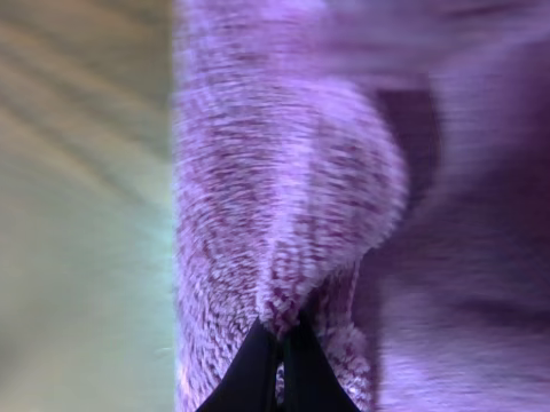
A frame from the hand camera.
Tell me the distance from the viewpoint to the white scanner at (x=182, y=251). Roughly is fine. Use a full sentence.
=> I can't spot any white scanner.
In three-dimensional space, how far apart are the fuzzy purple fabric at (x=293, y=196) and the spot at (x=315, y=58)? Roughly is fine. Use a full sentence.
=> Taking depth into account, the fuzzy purple fabric at (x=293, y=196) and the spot at (x=315, y=58) are 35 mm apart.
Is the spot at (x=397, y=211) more distant from the camera than 55 mm?
=> Yes
